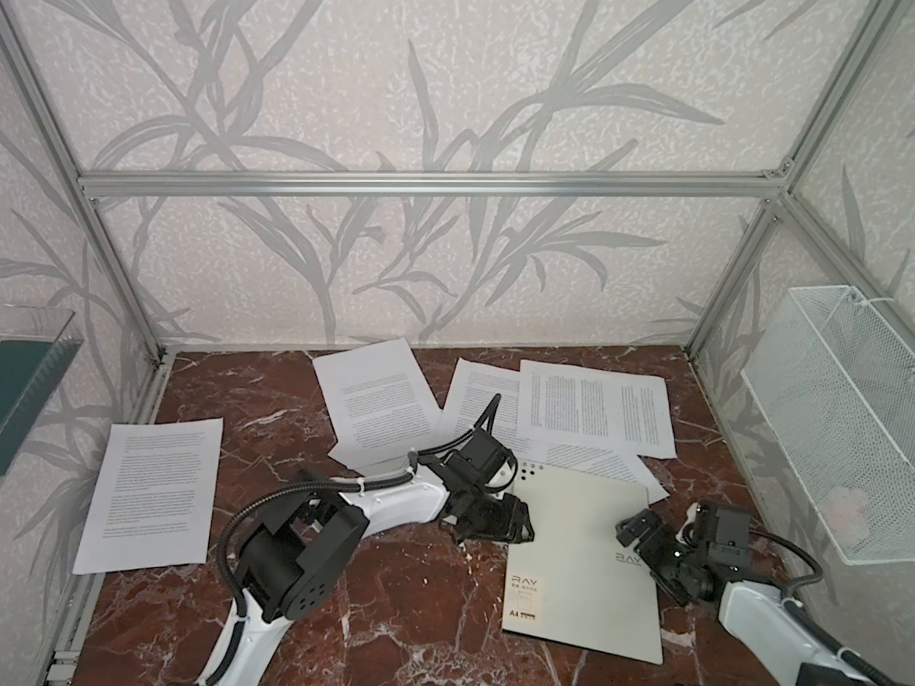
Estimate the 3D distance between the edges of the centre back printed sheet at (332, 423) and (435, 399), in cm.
21.3
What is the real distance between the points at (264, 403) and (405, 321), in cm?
34.7
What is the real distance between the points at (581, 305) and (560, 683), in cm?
73.9
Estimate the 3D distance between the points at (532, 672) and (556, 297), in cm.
72.3
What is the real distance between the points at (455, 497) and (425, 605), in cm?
25.4
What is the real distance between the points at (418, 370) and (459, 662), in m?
0.582
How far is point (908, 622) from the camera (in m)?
0.766
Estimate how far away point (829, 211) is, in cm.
90.5
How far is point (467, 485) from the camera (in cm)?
75.0
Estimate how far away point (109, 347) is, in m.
1.111
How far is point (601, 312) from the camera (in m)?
1.228
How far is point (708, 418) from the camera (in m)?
1.136
